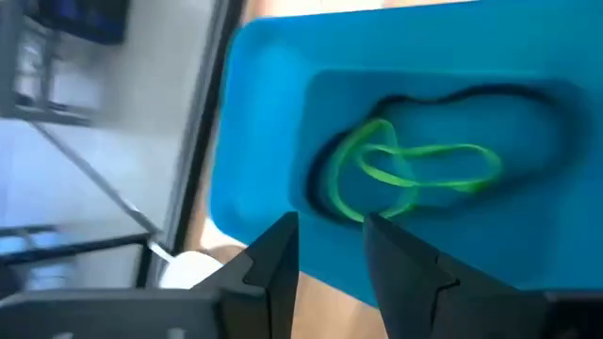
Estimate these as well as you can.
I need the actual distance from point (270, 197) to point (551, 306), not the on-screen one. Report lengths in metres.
They're about 0.196 m apart.

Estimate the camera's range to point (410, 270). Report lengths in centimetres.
Point (410, 270) sits about 6.9 cm away.

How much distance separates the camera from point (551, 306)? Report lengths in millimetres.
Roughly 35 mm from the viewpoint.

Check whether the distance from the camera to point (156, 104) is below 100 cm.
no

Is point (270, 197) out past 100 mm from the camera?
yes

